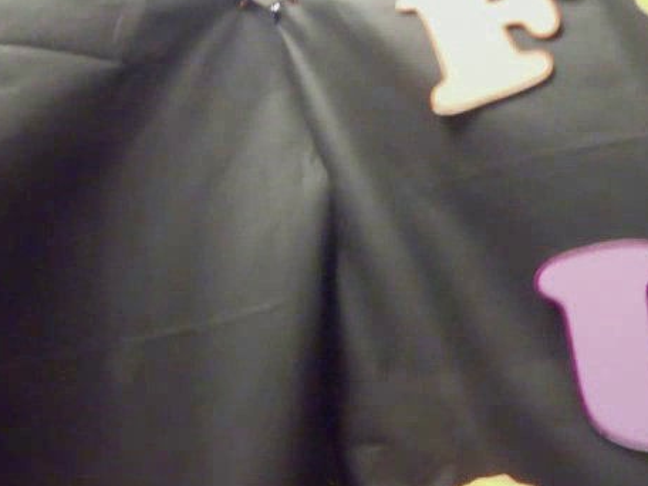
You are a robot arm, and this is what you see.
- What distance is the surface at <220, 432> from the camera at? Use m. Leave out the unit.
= 0.427
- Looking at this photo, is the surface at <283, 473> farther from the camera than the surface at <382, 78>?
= No
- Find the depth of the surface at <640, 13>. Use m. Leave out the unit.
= 0.448
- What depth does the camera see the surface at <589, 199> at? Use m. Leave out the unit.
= 0.458
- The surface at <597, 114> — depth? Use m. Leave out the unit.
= 0.462
